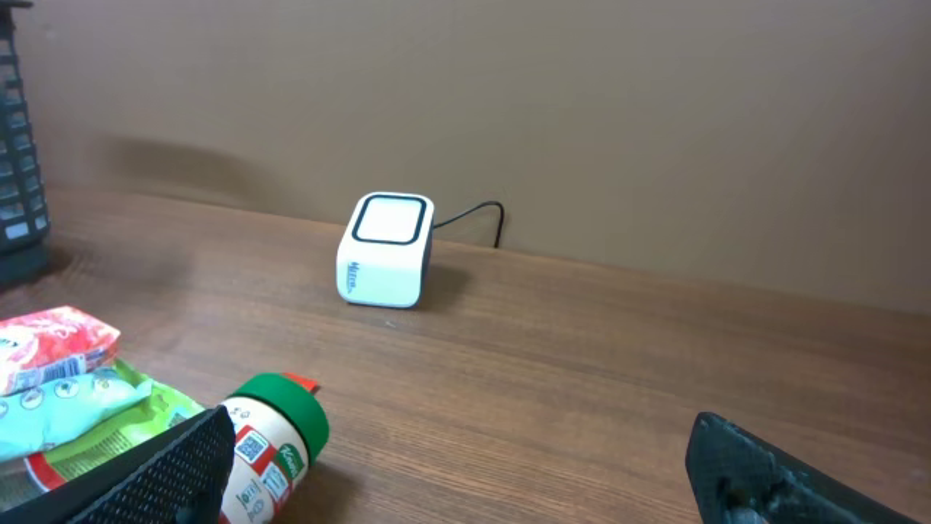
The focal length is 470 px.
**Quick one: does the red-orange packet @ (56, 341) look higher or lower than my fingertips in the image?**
Higher

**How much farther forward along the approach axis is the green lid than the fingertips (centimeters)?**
13.9

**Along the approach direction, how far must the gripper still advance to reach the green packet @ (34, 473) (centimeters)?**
12.6

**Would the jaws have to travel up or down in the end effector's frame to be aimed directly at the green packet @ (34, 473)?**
down

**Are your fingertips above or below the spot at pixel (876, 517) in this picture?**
Above

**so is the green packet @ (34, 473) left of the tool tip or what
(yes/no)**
Yes

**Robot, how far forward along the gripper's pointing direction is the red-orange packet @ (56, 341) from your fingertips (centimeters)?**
17.7

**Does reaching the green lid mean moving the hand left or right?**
left

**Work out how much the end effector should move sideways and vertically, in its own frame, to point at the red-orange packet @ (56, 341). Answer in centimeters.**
left 26.1 / down 10.0

